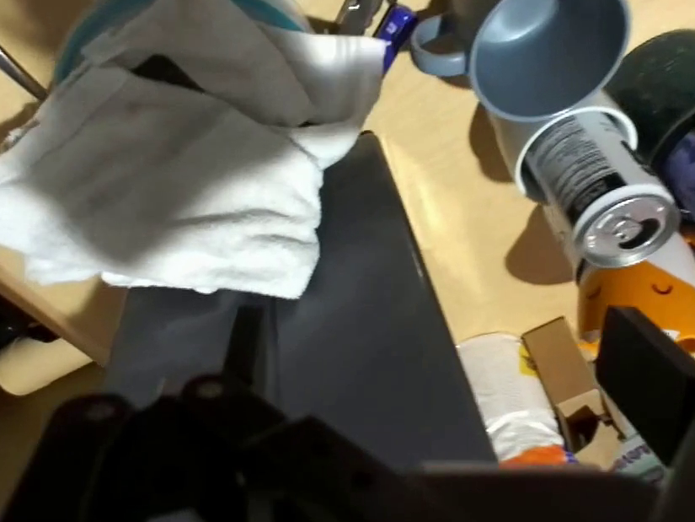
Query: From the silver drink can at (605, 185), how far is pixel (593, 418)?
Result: In the real scene, the silver drink can at (605, 185) and pixel (593, 418) are separated by 32.3 cm, point to point.
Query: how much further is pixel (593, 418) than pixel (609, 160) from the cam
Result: Taking pixel (609, 160) as the reference, pixel (593, 418) is farther away by 23.4 cm.
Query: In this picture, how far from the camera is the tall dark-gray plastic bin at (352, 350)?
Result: From where the picture was taken, the tall dark-gray plastic bin at (352, 350) is about 32.4 cm away.
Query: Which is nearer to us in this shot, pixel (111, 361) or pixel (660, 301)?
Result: Of pixel (111, 361) and pixel (660, 301), the one in front from the camera's view is pixel (111, 361).
